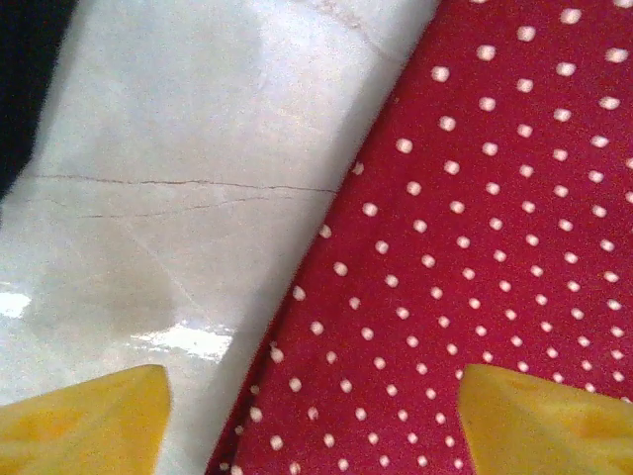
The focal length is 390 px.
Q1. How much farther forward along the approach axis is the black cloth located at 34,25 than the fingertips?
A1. 0.8 centimetres

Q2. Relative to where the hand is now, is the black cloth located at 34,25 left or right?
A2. Left

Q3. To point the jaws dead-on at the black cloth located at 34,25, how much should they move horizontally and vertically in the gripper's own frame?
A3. 4.8 centimetres to the left and 7.6 centimetres up

